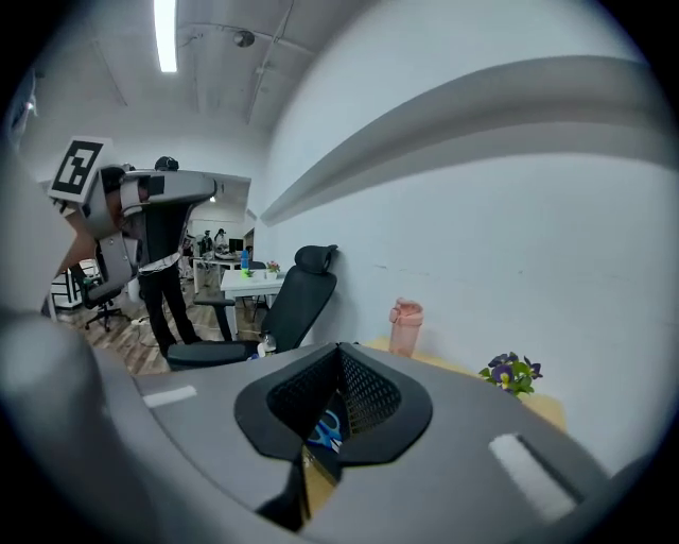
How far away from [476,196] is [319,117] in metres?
0.903

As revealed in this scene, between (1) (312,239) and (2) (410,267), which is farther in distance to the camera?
(1) (312,239)

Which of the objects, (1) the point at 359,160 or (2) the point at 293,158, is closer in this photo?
(1) the point at 359,160

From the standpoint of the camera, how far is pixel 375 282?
25.33 inches

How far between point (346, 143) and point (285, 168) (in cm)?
81.9

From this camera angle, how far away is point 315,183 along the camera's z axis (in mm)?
982

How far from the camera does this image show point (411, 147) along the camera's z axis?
47.0 centimetres

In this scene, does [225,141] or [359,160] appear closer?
[359,160]

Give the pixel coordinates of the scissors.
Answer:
(327,431)

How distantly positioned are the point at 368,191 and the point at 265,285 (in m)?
0.901

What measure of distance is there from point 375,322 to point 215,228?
6276 millimetres

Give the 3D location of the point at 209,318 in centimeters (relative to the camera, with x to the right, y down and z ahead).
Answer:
(-176.8, 70.1, 174.7)

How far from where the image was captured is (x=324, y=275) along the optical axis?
73.3 centimetres

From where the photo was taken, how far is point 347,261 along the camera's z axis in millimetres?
785

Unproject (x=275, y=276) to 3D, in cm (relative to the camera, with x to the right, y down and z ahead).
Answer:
(-52.6, 8.5, 122.9)

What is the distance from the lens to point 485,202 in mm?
316

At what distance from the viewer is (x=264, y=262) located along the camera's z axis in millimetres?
2316

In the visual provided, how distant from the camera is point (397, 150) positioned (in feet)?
1.698
